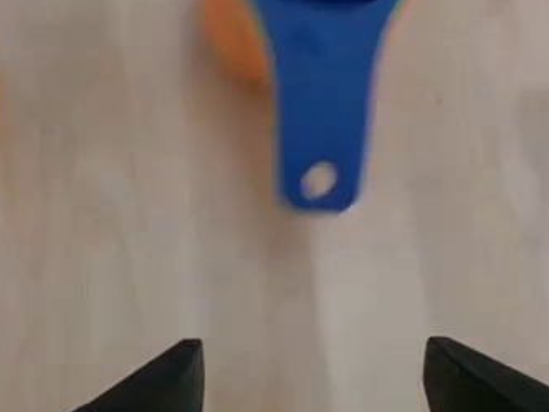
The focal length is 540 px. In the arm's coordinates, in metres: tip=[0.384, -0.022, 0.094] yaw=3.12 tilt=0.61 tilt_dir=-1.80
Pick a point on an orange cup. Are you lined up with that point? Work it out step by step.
Orange cup: at (229, 42)
Going straight down, the gripper lands at: (250, 376)
Offset right in the picture ~ -0.013 m
Offset up in the picture ~ 0.126 m
Picture right, in the arm's axes = (cos(yaw), sin(yaw)) = (cos(3.12), sin(3.12)) = (-1.000, 0.022)
Picture up, in the arm's axes = (-sin(yaw), cos(yaw)) = (-0.022, -1.000)
Move = offset right * picture right + offset up * picture up = -0.013 * (-1.000, 0.022) + 0.126 * (-0.022, -1.000) = (0.010, -0.126) m
New position = tip + move = (0.384, -0.022) + (0.010, -0.126) = (0.394, -0.148) m
Distance to move = sqrt(0.010**2 + (-0.126)**2) = 0.126 m
Lined up (within 0.02 m)? 0.126 >= 0.02, so no
